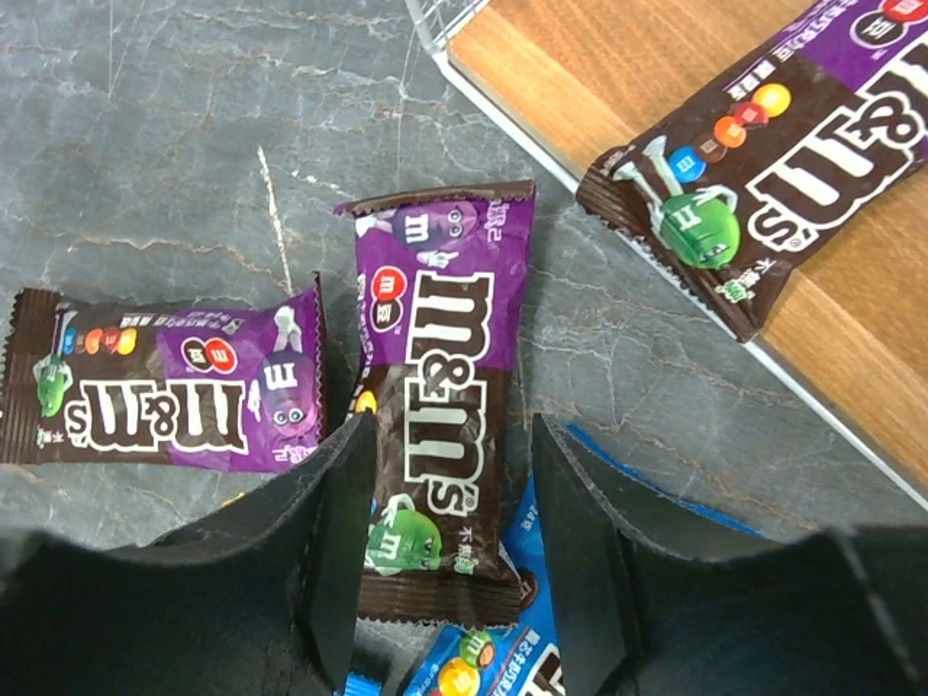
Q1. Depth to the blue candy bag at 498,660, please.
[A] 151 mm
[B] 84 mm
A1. A

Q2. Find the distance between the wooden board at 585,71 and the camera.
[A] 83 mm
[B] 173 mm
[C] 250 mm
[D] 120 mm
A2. B

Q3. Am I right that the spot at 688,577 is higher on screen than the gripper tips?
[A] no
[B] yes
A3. A

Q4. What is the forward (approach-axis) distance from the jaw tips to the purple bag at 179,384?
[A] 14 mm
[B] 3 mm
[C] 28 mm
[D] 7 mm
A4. C

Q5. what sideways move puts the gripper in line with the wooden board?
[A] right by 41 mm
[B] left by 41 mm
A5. A

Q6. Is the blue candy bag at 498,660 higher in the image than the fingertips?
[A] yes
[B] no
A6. B

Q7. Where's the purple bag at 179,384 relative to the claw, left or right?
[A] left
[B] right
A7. A

